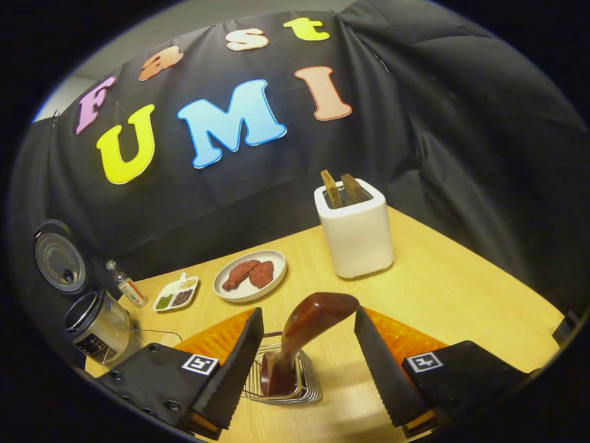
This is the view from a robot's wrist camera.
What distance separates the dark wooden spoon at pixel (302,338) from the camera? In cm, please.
10.5

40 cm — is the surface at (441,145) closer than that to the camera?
No.

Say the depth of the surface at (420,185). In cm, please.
69.5

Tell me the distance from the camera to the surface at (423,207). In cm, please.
69.6

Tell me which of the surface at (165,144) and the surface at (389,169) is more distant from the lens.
surface at (389,169)

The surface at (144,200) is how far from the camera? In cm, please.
63.5

